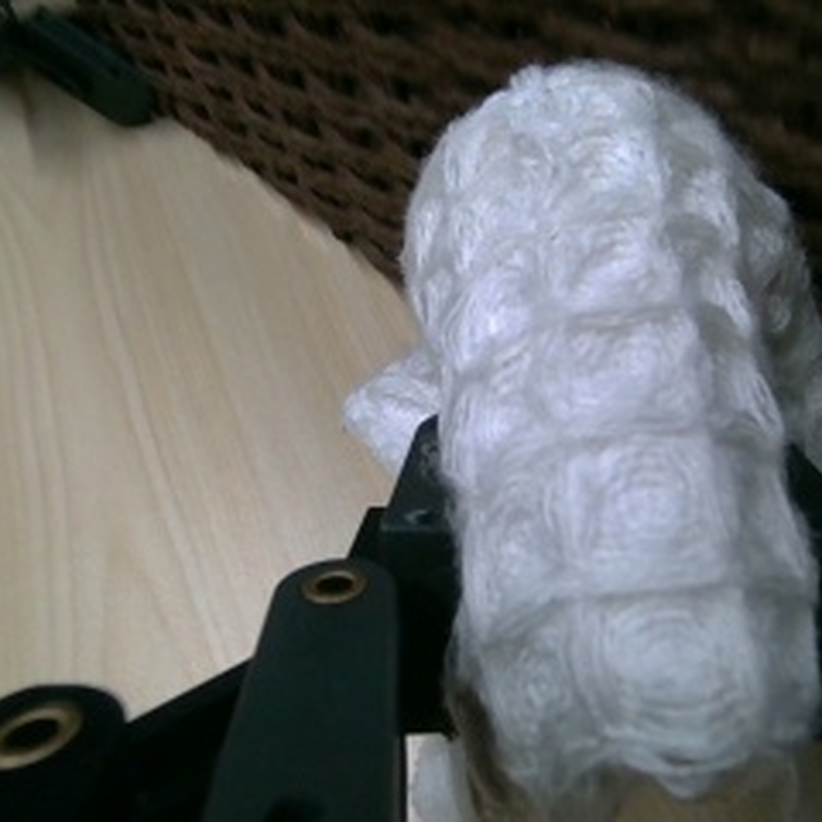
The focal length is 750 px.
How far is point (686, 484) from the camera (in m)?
0.061
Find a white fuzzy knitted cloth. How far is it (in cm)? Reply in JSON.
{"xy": [625, 368], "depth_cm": 6.5}
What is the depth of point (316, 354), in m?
0.198
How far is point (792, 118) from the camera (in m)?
0.083
